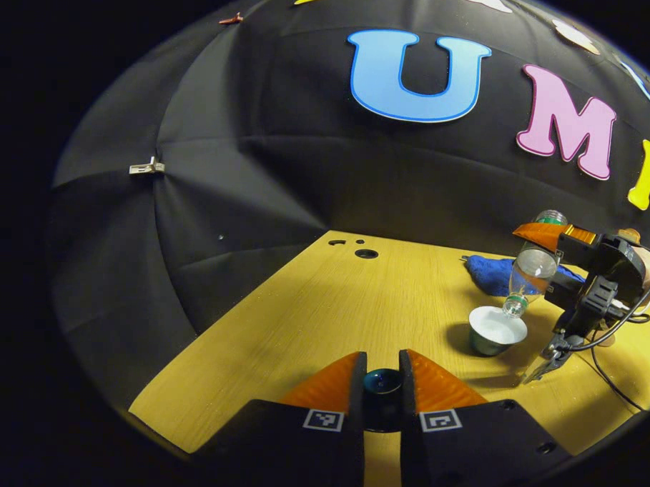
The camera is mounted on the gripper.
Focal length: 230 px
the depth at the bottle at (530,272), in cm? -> It's roughly 17.1 cm from the lens.
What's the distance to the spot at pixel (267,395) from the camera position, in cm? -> Maybe 17.3 cm.
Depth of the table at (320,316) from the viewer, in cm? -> Roughly 30.9 cm.
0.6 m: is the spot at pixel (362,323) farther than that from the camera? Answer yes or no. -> No.
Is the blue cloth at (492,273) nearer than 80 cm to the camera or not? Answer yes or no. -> Yes.
